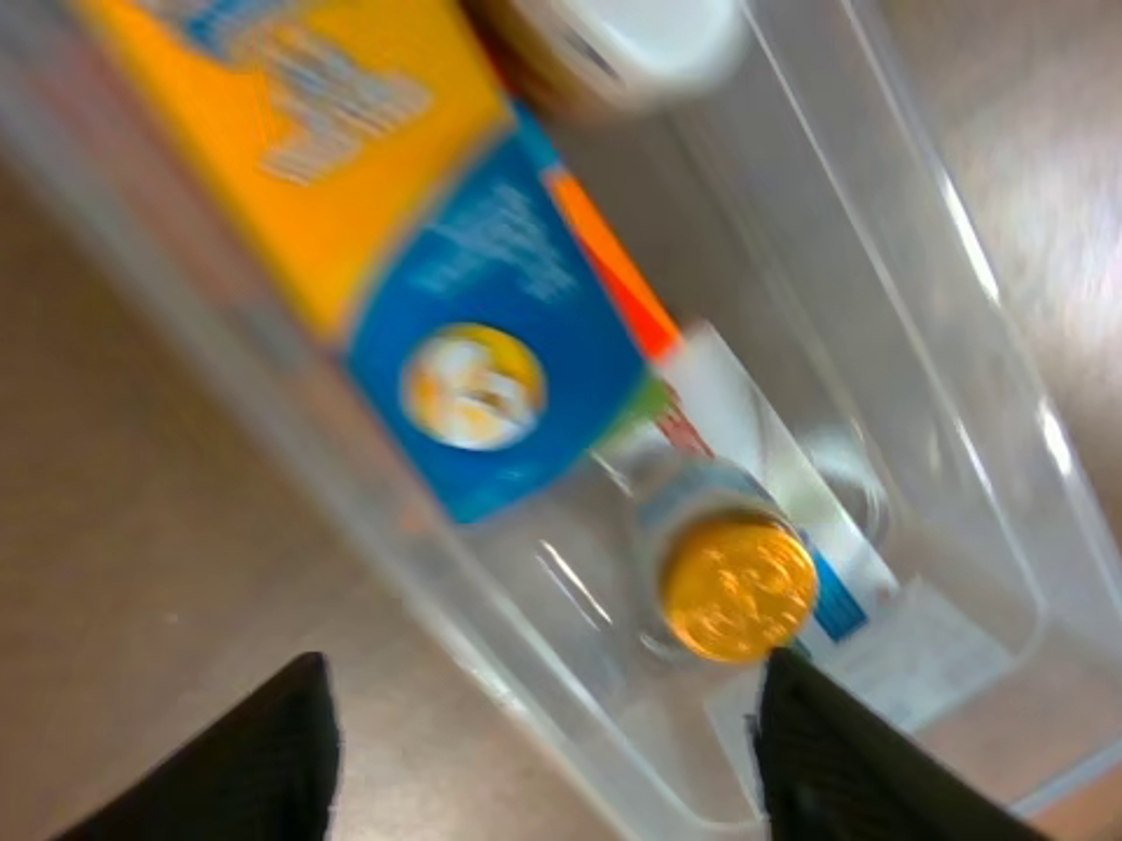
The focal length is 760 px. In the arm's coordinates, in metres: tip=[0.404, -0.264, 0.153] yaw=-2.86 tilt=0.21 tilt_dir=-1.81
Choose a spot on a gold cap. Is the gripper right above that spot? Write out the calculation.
Gold cap: at (732, 582)
Going straight down, the gripper lands at: (514, 483)
Error right in the image ≈ 0.055 m
Error up in the image ≈ -0.033 m
Image right, in the arm's axes = (cos(yaw), sin(yaw)) = (cos(-2.86), sin(-2.86)) = (-0.961, -0.278)
Image up, in the arm's axes = (-sin(yaw), cos(yaw)) = (0.278, -0.961)
Move = error right × image right + error up × image up = 0.055 × (-0.961, -0.278) + (-0.033) × (0.278, -0.961) = (-0.062, 0.016) m
Goal = tip + move = (0.404, -0.264) + (-0.062, 0.016) = (0.342, -0.248) m
Distance to move = √((-0.062)² + 0.016²) = 0.064 m
Lined up (within 0.02 m)? 0.064 ≥ 0.02, so no
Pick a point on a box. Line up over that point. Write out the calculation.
Box: at (365, 162)
Going straight down, the gripper lands at: (514, 483)
Error right in the image ≈ -0.028 m
Error up in the image ≈ 0.065 m
Image right, in the arm's axes = (cos(yaw), sin(yaw)) = (cos(-2.86), sin(-2.86)) = (-0.961, -0.278)
Image up, in the arm's axes = (-sin(yaw), cos(yaw)) = (0.278, -0.961)
Move = error right × image right + error up × image up = -0.028 × (-0.961, -0.278) + 0.065 × (0.278, -0.961) = (0.045, -0.055) m
Goal = tip + move = (0.404, -0.264) + (0.045, -0.055) = (0.449, -0.319) m
Distance to move = √(0.045² + (-0.055)²) = 0.071 m
Already lined up (within 0.02 m)? 0.071 ≥ 0.02, so no
